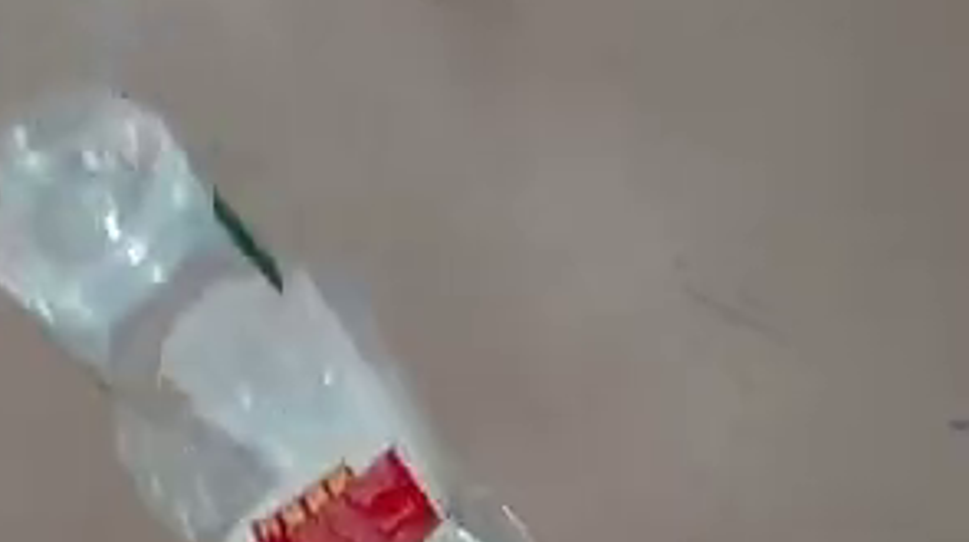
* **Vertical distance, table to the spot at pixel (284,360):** 125 mm
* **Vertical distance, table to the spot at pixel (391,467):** 108 mm
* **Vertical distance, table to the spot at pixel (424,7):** 0 mm
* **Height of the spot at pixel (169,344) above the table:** 134 mm
